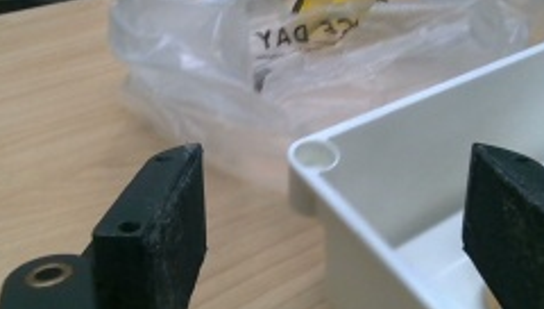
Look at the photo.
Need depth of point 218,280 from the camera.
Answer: Approx. 23.4 centimetres.
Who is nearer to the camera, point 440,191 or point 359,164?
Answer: Point 359,164.
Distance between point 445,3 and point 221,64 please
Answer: Approx. 10.9 centimetres.
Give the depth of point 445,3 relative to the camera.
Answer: Approx. 22.8 centimetres.
